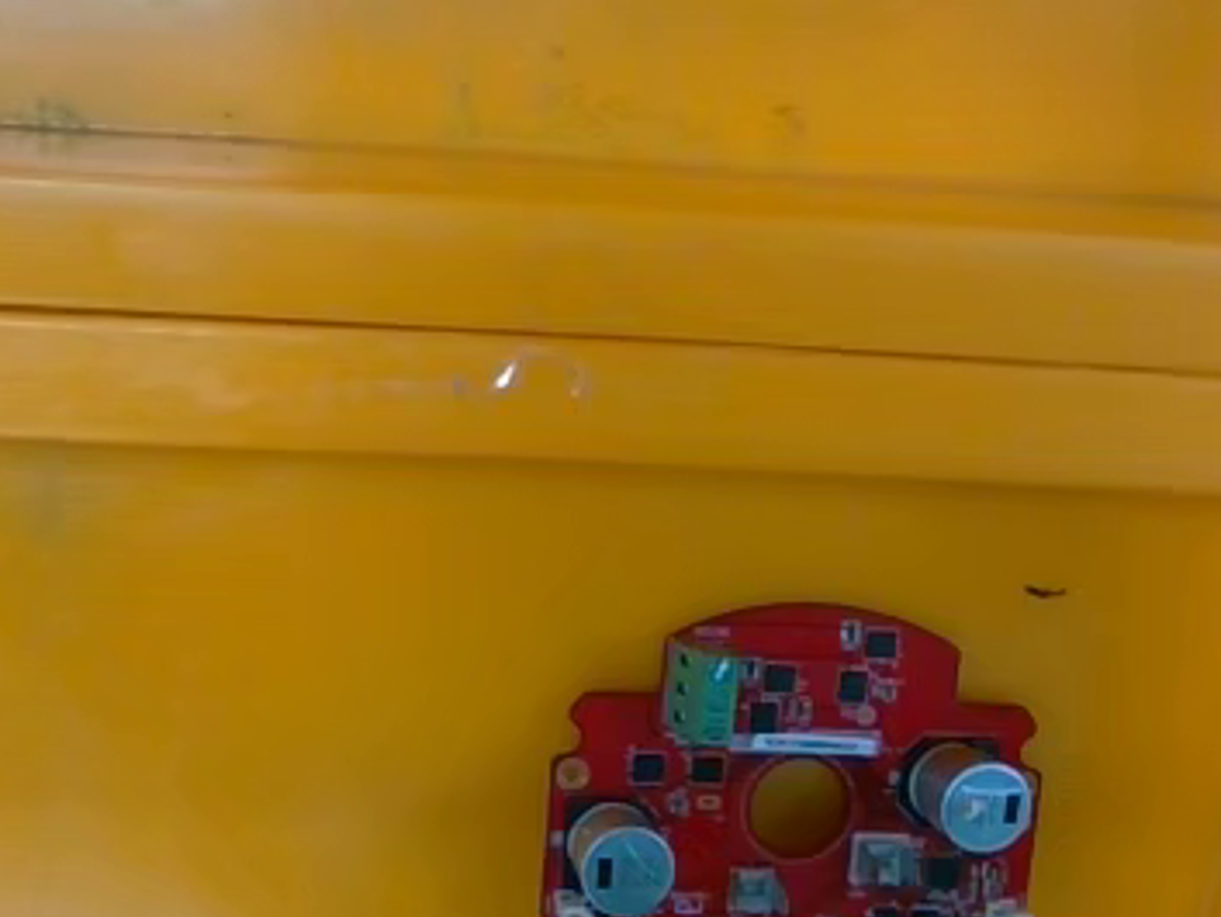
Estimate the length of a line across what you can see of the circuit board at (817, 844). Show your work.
Physical size ~ 9.0 cm
Edges: (548, 844), (1032, 844)
Size in the image = 1032 - 548 = 484 px
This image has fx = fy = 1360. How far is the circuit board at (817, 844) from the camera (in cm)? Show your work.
Depth = focal length * physical size / size in the image = 1360 * 9.0 / 484 = 25.3 cm
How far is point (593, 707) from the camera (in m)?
0.239
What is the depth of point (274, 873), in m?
0.254
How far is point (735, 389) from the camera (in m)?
0.164
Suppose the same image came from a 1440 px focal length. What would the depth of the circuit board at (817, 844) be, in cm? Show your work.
Depth = focal length * physical size / size in the image = 1440 * 9.0 / 484 = 26.8 cm
